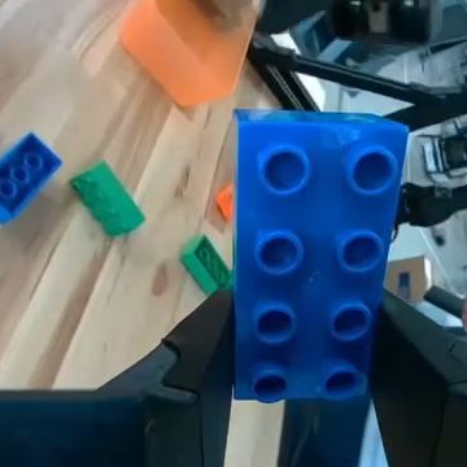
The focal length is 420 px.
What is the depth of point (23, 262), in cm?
31.3
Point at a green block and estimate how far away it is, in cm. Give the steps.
Position in the image: (107, 199)
Endpoints: (86, 171), (130, 231)
Span in pixels = sqrt((130 - 86)^2 + (231 - 171)^2) = 74 px
True span: about 6.1 cm
Depth = focal length * true span / span in pixels = 420 * 6.1 / 74 = 34.6 cm
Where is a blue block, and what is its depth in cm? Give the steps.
Position in the image: (319, 160)
Endpoints: (235, 255), (386, 258)
Span in pixels = sqrt((386 - 235)^2 + (258 - 255)^2) = 151 px
True span: about 3.3 cm
Depth = focal length * true span / span in pixels = 420 * 3.3 / 151 = 9.2 cm
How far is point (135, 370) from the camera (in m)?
0.07
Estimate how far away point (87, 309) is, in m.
0.35
